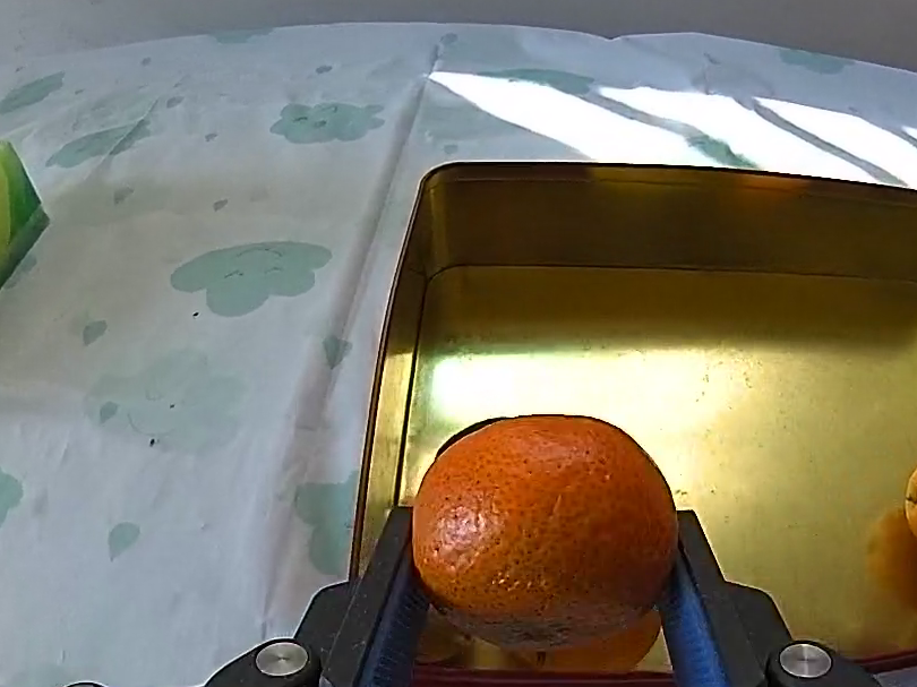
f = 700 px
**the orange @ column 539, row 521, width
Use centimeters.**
3.9 cm

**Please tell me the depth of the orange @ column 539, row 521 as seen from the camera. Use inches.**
3.6 in

